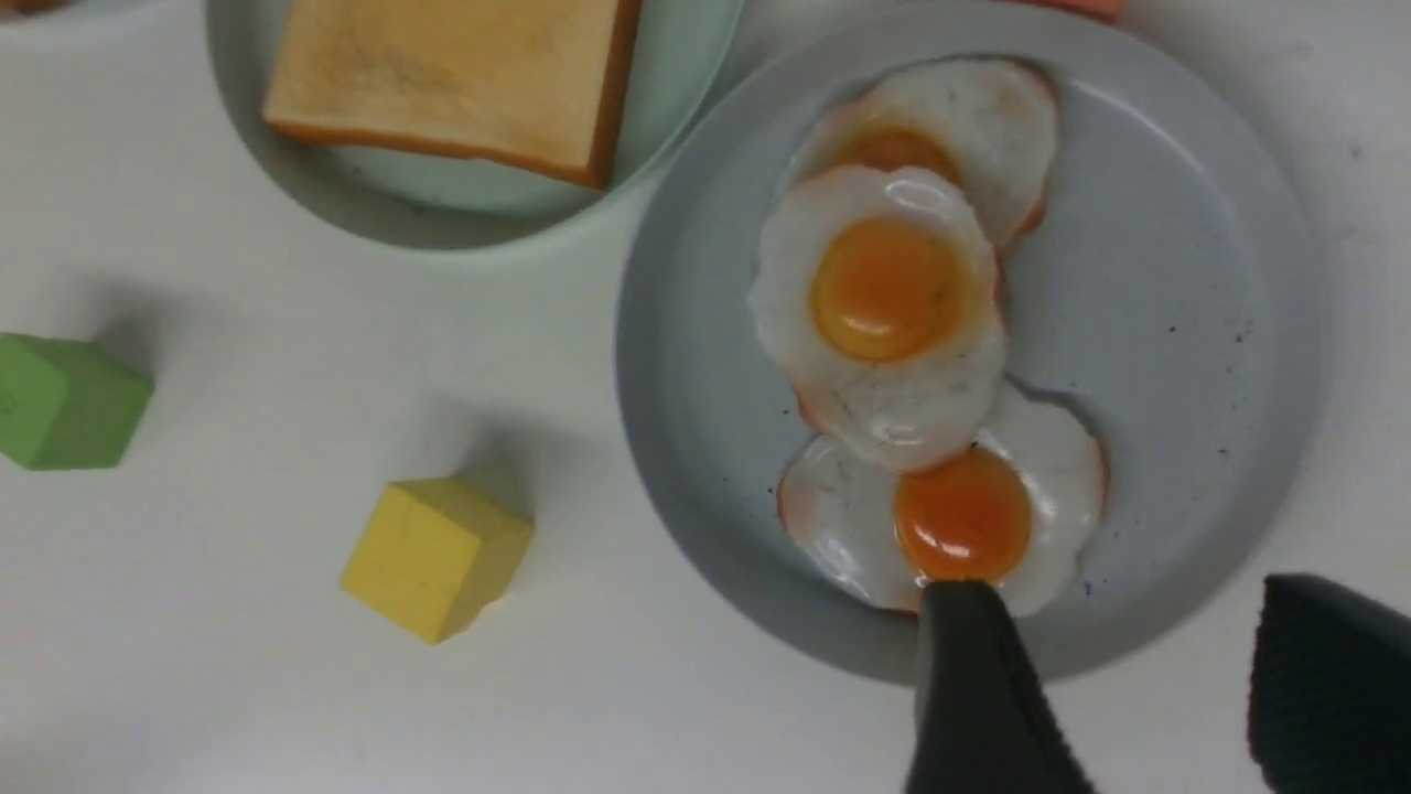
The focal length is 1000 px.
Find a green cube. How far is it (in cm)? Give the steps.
Location: (75, 398)
Endpoints: (76, 342), (76, 469)
Span in pixels = 469 - 342 = 127 px
Real span ≈ 4.3 cm
Depth = focal length * real span / span in pixels = 1000 * 4.3 / 127 = 33.9 cm
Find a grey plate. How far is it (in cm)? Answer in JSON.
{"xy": [1169, 271], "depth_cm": 27.3}
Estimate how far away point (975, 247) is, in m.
0.27
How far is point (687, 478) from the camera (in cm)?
29.5
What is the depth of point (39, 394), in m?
0.32
